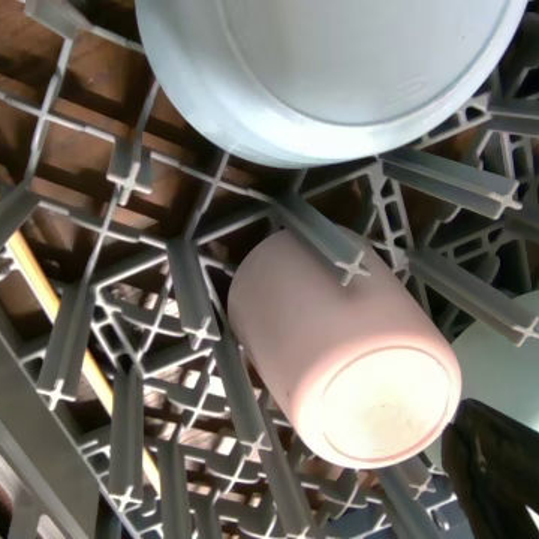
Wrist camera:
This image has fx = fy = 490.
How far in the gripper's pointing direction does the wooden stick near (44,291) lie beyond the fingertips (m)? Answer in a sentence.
The forward offset of the wooden stick near (44,291) from the gripper's fingertips along the approach axis is 0.13 metres.
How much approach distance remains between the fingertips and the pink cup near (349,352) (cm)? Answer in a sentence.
Measured along the approach axis, the fingertips are short of the pink cup near (349,352) by 5 centimetres.
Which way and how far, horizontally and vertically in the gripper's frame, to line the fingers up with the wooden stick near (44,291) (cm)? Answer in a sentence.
Aligning the claw with the wooden stick near (44,291) in the gripper's frame takes 7 centimetres to the left and 3 centimetres down.
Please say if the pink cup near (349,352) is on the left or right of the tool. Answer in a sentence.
Relative to the gripper, the pink cup near (349,352) is on the right.
